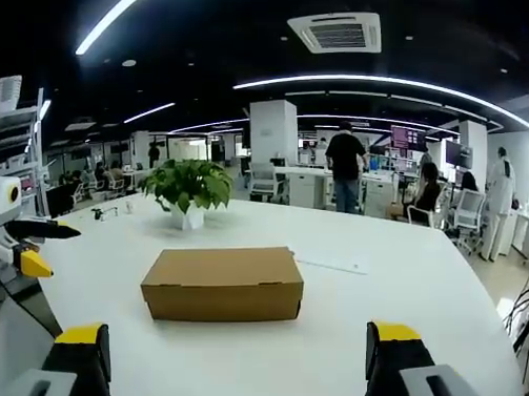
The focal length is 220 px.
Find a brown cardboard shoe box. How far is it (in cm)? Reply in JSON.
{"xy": [191, 285], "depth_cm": 37.2}
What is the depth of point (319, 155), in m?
5.27
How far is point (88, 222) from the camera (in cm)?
112.3
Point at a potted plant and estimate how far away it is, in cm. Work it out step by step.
Position in the image: (185, 186)
Edges: (166, 161), (209, 208)
Apparent size = √((209 − 166)² + (208 − 161)²) = 64 px
Real size ≈ 25.3 cm
Depth = focal length × real size ÷ apparent size = 220 × 25.3 ÷ 64 = 87.0 cm
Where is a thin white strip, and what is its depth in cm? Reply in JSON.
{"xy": [170, 104], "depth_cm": 483.0}
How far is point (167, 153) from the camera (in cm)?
560.4
